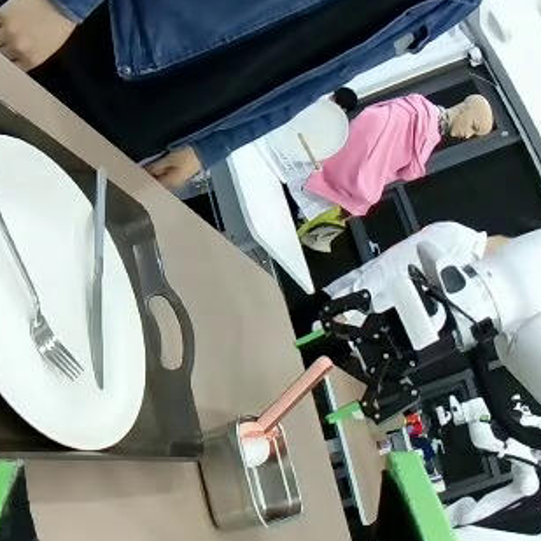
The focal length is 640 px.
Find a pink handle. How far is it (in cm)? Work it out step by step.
Pixel: (324, 365)
Opposite edges: (258, 431), (330, 359)
Size in the image = sqrt((330 - 258)**2 + (431 - 359)**2) = 102 px
True size ~ 11.2 cm
Depth = focal length * true size / size in the image = 640 * 11.2 / 102 = 70.3 cm
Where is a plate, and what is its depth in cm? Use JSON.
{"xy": [48, 212], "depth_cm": 51.4}
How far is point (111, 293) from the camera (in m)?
0.57
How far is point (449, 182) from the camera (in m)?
4.49
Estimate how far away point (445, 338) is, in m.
0.64
